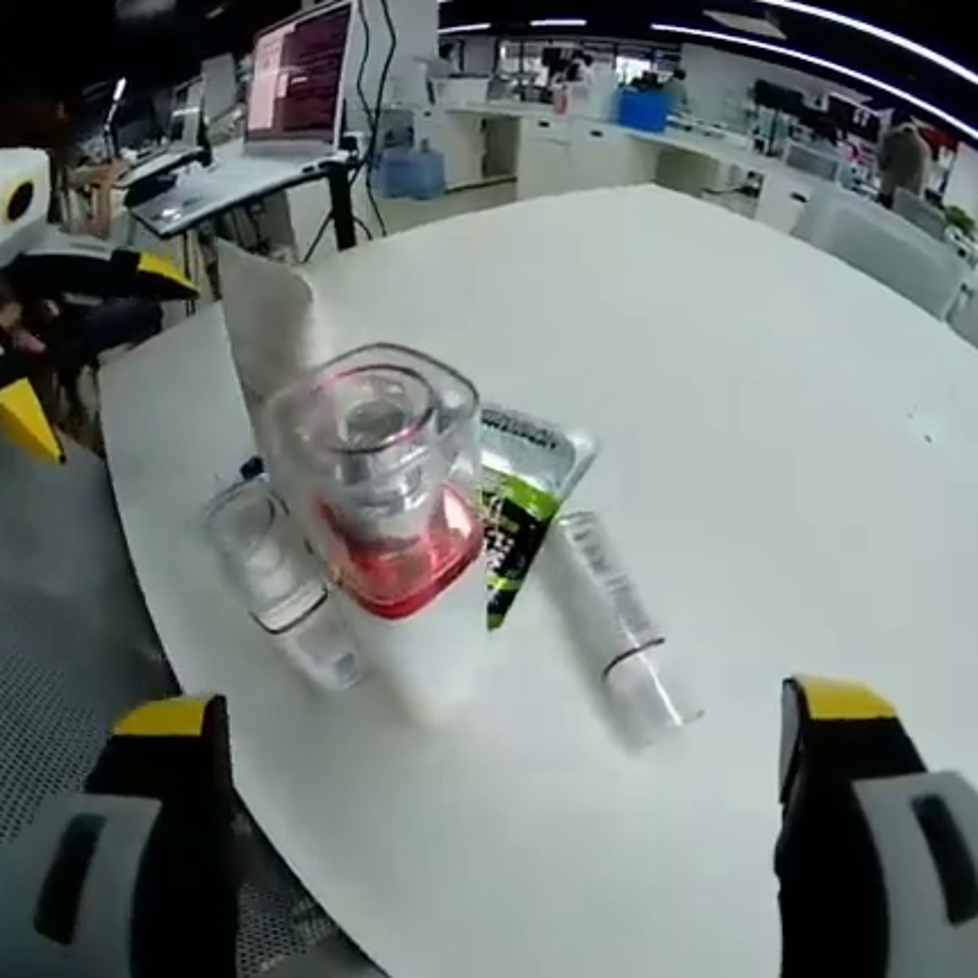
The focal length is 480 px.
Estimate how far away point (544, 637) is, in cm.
22.7
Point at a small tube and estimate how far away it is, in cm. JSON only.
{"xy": [649, 697], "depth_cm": 18.5}
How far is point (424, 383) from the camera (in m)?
0.093
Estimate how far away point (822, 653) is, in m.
0.214
